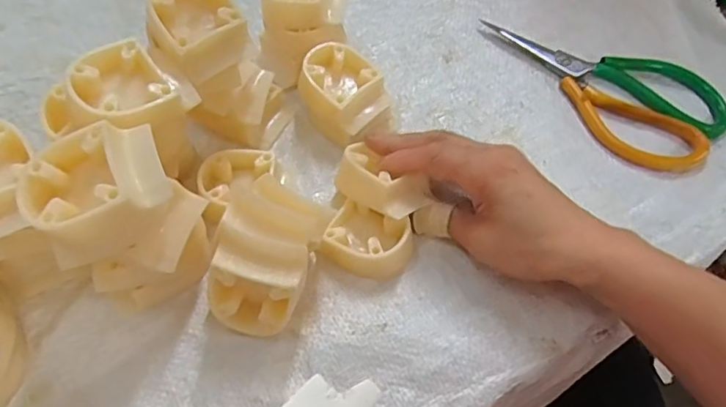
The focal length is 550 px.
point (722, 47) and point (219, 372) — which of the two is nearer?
point (219, 372)

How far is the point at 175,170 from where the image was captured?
0.34m

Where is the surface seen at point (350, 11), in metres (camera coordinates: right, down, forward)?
(-0.011, -0.166, 0.471)

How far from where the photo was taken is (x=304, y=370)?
11.75 inches

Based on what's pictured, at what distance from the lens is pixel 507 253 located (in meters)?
0.30

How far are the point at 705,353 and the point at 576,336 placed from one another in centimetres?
6.6

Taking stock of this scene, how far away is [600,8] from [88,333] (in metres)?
0.46

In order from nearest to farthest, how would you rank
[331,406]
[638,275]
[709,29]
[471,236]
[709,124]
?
[331,406] < [638,275] < [471,236] < [709,124] < [709,29]

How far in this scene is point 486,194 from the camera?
11.77 inches

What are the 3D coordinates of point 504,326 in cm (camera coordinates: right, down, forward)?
(8.2, 7.1, 31.8)

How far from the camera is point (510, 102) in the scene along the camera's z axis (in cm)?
41.4

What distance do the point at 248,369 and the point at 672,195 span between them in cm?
29.8

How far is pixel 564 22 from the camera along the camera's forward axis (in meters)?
0.47

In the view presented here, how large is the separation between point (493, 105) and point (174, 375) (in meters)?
0.29

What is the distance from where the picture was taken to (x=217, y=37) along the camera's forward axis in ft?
1.04

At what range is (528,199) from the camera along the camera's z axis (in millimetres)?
295

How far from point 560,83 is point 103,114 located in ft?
1.06

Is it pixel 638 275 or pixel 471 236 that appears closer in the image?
pixel 638 275

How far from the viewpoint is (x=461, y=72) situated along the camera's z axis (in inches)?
16.99

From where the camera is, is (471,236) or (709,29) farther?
(709,29)

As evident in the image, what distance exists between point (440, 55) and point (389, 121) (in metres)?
0.09

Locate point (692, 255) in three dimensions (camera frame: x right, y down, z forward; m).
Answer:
(0.212, 0.034, 0.352)

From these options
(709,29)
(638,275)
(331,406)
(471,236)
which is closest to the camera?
(331,406)
